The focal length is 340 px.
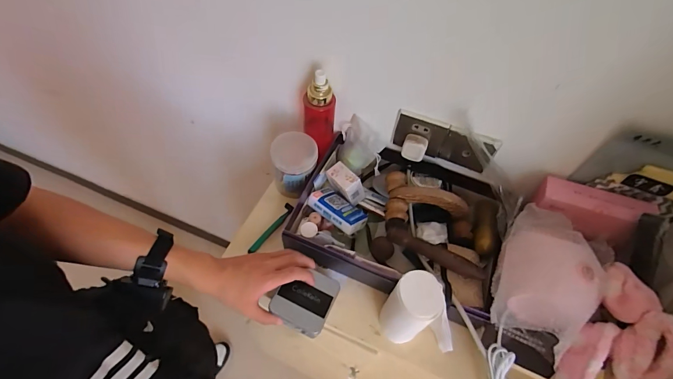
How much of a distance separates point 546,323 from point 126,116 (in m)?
1.353

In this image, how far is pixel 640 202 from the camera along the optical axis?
0.530m

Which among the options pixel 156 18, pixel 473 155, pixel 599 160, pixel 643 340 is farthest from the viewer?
pixel 156 18

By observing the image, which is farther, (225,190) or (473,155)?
(225,190)

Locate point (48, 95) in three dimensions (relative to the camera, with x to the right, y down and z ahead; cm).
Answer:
(-99.2, -32.3, 118.0)

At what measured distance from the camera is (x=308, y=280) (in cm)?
51.2

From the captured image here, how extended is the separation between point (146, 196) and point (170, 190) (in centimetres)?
10.2

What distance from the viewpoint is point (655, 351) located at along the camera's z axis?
0.440 m

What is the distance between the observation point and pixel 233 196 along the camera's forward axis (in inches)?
54.86

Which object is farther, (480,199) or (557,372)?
(480,199)

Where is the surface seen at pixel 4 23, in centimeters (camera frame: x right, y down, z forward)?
(-96.9, -48.4, 100.3)

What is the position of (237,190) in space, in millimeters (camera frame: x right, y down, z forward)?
(-395, 3, 1376)

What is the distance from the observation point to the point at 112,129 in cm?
126.0

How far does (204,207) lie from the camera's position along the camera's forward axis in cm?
144.2

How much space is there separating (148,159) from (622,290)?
1429mm

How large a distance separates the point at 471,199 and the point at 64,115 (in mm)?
1384

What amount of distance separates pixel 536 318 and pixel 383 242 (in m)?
0.243

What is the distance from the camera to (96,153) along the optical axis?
1.315 meters

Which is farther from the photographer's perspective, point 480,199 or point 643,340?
point 480,199

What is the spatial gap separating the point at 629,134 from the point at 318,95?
0.448 metres

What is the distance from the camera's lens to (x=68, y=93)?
3.886 ft

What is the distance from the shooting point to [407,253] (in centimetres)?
61.3

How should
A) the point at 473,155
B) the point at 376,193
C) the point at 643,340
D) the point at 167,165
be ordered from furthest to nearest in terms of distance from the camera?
the point at 167,165
the point at 376,193
the point at 473,155
the point at 643,340
